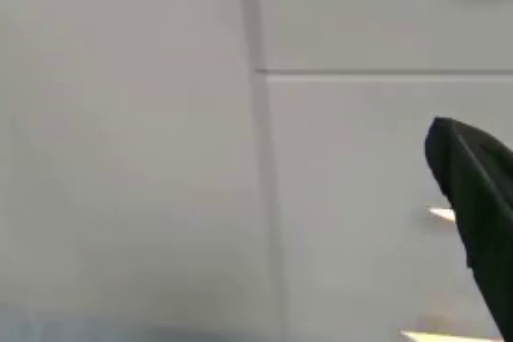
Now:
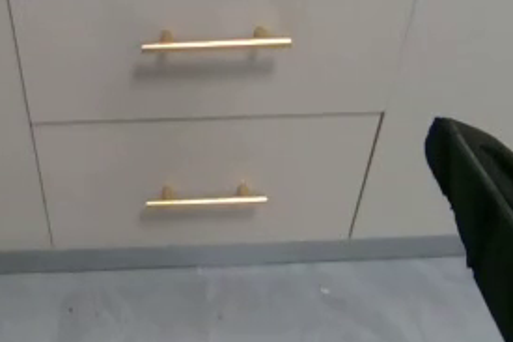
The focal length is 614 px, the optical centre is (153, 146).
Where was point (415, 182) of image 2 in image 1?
out of view
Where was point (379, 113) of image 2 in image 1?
out of view
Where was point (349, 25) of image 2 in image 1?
out of view
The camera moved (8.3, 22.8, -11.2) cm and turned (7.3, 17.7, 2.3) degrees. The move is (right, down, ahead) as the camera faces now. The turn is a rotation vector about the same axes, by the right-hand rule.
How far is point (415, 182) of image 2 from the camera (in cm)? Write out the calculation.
In image 1: out of view, so can't triangulate
Depth by eye: about 81.0 cm
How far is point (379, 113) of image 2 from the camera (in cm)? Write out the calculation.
In image 1: out of view, so can't triangulate
Depth by eye: about 73.0 cm
